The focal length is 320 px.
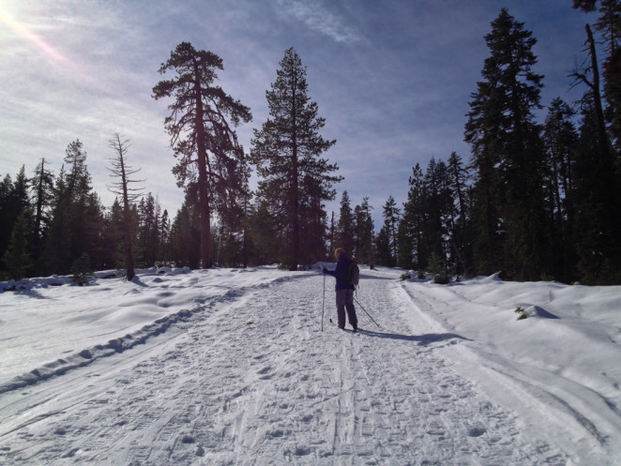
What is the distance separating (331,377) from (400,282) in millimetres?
15307

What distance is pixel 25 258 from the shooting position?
20.0m

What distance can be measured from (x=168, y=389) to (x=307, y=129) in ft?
76.8

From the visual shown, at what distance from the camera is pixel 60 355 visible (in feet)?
16.5

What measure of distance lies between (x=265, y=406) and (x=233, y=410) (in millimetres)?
382

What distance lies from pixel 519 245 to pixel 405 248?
3604 centimetres

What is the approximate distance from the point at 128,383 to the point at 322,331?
13.9 feet

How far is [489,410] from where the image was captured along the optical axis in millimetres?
3725

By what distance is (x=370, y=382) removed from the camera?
4.53 m

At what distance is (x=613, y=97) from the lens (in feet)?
46.1

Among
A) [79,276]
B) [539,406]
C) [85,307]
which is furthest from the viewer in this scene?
[79,276]

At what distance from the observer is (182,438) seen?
301 cm

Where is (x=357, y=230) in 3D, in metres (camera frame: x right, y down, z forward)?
(9.37, -0.56, 62.59)

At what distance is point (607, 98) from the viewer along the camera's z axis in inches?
587

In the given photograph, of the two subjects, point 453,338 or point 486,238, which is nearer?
point 453,338

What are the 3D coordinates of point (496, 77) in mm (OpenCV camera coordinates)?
(11461, -9584, 19484)

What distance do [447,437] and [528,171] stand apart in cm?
1875

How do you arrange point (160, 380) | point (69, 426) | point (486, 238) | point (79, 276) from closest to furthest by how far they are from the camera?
point (69, 426) < point (160, 380) < point (79, 276) < point (486, 238)

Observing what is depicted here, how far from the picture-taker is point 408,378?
4699mm

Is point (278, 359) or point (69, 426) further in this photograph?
point (278, 359)

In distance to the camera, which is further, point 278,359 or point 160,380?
point 278,359

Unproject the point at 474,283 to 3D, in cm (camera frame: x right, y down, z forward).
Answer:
(752, 233, 1454)

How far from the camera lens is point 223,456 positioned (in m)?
2.77
